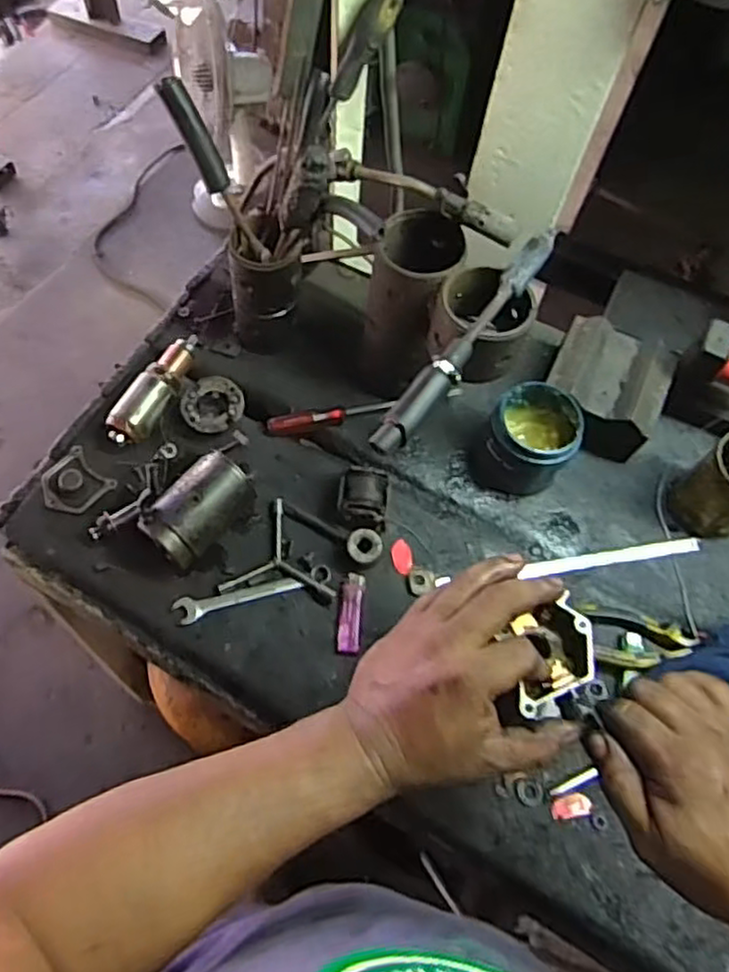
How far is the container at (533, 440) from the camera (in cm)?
77.2
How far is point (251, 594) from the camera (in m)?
0.740
